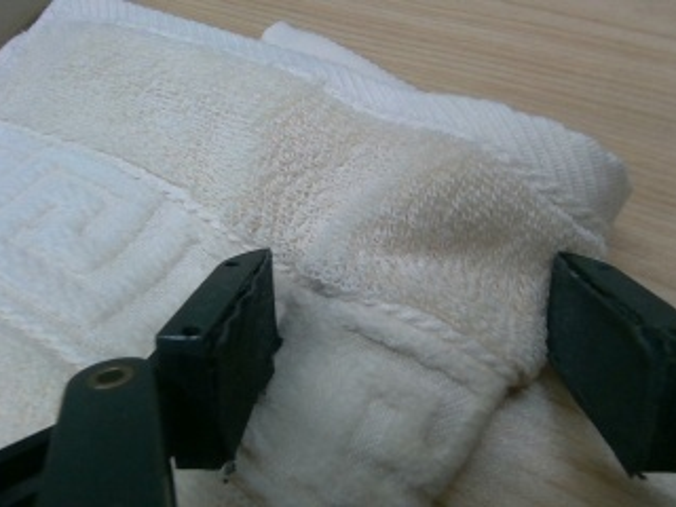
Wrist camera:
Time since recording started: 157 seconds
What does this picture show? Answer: A folded, cream-white towel with a woven geometric pattern lies on a light wood-grain surface, with the dark jaws of a gripper at either side of its near part.
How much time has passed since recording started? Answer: 157 seconds have passed since recording started.
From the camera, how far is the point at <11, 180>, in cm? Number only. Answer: 12.2
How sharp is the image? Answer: It is somewhat soft and grainy, though the fabric's texture is still visible.
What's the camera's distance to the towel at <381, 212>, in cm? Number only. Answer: 9.7
